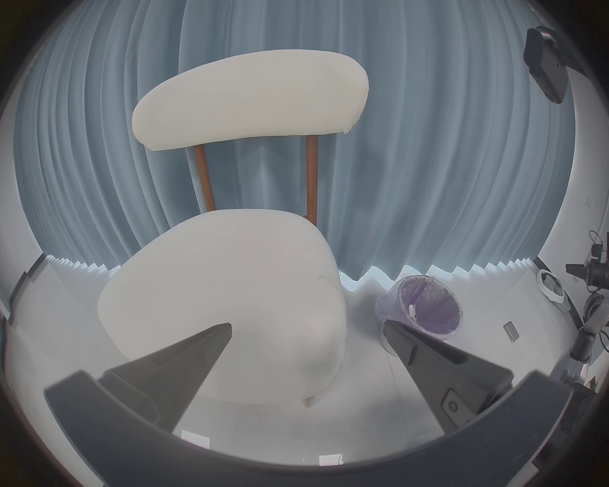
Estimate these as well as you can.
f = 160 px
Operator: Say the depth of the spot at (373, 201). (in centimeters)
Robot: I'd say 53.9 centimeters.
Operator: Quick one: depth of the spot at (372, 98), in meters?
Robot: 0.351 meters from the camera.
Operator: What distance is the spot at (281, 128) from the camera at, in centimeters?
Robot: 29.6 centimeters.
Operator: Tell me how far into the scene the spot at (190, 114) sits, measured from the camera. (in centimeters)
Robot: About 24.7 centimeters from the camera.
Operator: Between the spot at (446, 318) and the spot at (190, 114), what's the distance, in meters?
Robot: About 0.880 meters, straight-line.
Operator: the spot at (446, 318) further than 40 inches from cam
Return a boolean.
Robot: False
